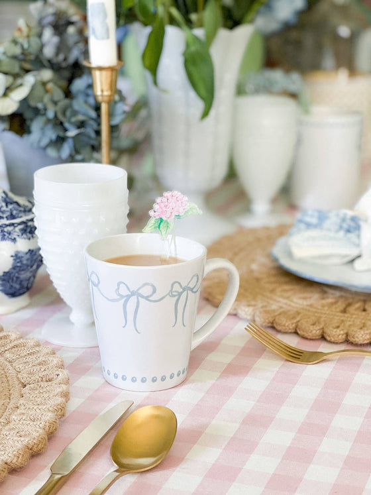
How long is the milk glass hobnail vase seen at (183, 124), measured along its longest visible side? Reply in plain English.
Answer: That's around 9.1in.
Which is nearer in depth, the milk glass hobnail vase seen at (183, 124) or the gold candlestick holder? Reply in plain English.
Answer: the gold candlestick holder
Please work out how wide the white mug seen at (150, 309) is. Reply in plain English.
Answer: About 3.9in, judging by the image.
